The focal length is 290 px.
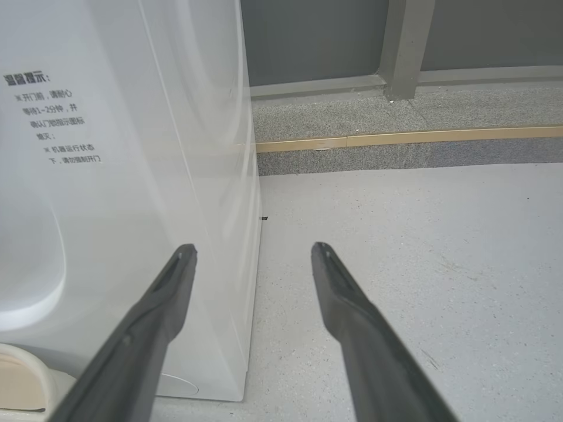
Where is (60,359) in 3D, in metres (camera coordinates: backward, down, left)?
(-0.311, 0.176, 0.261)

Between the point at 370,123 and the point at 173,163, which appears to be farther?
the point at 370,123

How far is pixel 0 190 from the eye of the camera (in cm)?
18.1

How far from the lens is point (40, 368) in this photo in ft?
0.93

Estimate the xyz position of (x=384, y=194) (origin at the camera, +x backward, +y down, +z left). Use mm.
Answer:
(-821, -45, -279)

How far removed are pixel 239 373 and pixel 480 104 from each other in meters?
1.04

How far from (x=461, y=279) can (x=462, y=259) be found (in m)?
0.06

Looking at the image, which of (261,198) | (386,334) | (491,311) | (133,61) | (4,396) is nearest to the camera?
(386,334)

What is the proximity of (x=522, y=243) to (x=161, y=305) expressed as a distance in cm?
81.2

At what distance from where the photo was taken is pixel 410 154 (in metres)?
0.88

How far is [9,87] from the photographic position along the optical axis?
0.12 meters

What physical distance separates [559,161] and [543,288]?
521 millimetres

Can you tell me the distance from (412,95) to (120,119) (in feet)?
3.55

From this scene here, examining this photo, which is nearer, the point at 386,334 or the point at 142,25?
the point at 386,334

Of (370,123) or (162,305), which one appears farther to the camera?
(370,123)

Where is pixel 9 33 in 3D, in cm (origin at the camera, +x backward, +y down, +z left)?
(-10.6, -7.5, 11.4)

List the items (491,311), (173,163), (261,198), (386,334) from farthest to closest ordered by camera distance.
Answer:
1. (261,198)
2. (491,311)
3. (173,163)
4. (386,334)

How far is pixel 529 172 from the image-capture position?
2.821ft

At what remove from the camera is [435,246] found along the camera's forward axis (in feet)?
2.20

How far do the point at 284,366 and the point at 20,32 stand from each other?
0.51m

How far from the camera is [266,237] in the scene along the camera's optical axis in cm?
71.1

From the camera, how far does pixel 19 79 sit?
4.62 inches

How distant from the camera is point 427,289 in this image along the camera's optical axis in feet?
1.93
